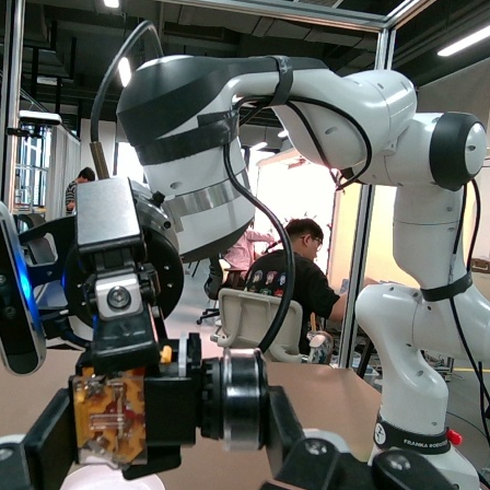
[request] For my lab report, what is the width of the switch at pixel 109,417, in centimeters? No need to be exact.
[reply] about 2 centimeters
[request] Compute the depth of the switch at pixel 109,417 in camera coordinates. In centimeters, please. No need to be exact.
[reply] about 14 centimeters
